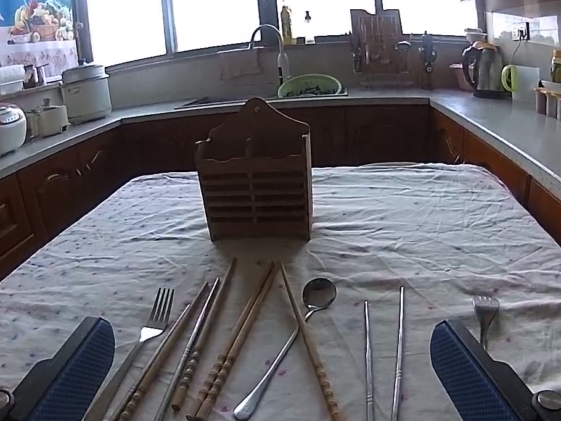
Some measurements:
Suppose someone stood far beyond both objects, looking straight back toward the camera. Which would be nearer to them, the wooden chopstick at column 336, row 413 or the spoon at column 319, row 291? the spoon
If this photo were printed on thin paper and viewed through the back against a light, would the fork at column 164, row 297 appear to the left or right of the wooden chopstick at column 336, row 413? right
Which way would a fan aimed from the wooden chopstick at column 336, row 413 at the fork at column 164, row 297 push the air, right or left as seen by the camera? left
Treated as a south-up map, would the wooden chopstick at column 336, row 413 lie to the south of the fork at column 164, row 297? no
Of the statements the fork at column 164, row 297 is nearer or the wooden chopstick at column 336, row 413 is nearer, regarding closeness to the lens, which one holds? the wooden chopstick is nearer
